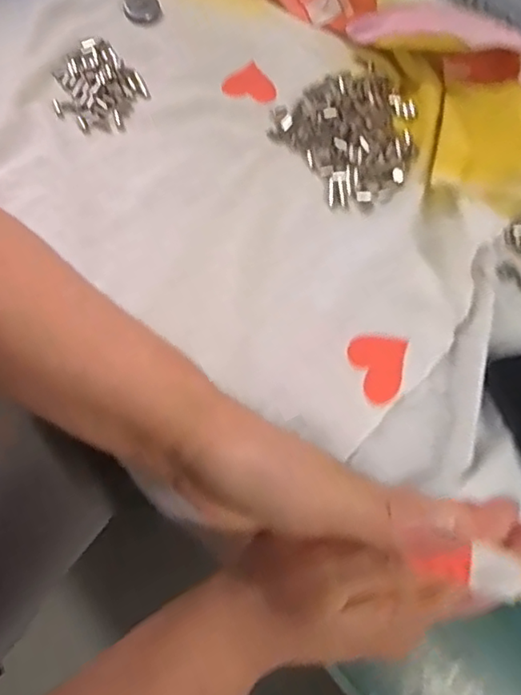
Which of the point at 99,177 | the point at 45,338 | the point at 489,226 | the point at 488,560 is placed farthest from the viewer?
the point at 489,226

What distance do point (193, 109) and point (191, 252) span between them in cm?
12.2

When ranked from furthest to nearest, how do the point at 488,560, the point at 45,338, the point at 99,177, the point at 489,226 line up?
the point at 489,226 → the point at 99,177 → the point at 488,560 → the point at 45,338

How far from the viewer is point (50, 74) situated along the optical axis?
0.393 meters

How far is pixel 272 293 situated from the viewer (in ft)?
1.319

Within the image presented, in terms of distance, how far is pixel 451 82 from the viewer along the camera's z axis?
17.61 inches

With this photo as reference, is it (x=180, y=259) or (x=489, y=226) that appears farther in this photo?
(x=489, y=226)

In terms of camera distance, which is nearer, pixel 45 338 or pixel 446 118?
pixel 45 338

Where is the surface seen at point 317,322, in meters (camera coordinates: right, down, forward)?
(0.033, -0.022, 0.404)

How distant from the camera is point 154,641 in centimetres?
31.8

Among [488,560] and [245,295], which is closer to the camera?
[488,560]

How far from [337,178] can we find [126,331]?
23.5 centimetres

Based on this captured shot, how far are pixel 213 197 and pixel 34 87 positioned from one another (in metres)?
0.163

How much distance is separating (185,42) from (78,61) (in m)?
0.094

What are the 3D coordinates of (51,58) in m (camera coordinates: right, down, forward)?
(-0.162, -0.225, 0.396)

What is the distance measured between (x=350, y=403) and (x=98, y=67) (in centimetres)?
30.1

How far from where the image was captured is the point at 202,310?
0.390 metres

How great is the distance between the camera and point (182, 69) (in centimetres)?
42.9

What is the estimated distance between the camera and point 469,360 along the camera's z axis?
1.373 ft

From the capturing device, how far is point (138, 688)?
308 mm

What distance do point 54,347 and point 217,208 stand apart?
0.191m

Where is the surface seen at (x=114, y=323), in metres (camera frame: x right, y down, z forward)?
(-0.069, -0.012, 0.267)

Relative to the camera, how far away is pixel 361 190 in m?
0.435
